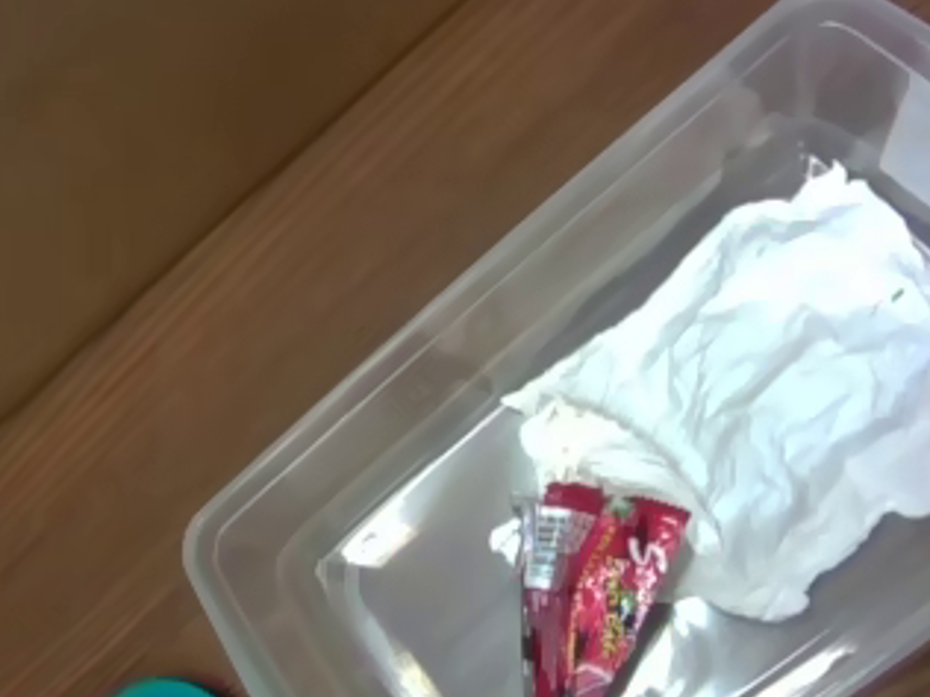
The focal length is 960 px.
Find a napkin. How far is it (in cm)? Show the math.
Position in the image: (801, 422)
Opposite edges: (670, 278), (857, 546)
Size in pixels = √((857 − 670)² + (546 − 278)²) = 327 px
Physical size ≈ 13.3 cm
Distance from the camera = focal length × physical size ÷ size in pixels = 960 × 13.3 ÷ 327 = 39.0 cm
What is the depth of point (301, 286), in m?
0.504
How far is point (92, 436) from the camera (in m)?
0.540
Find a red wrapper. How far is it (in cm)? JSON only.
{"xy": [587, 630], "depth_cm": 36.0}
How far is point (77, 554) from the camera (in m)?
0.529
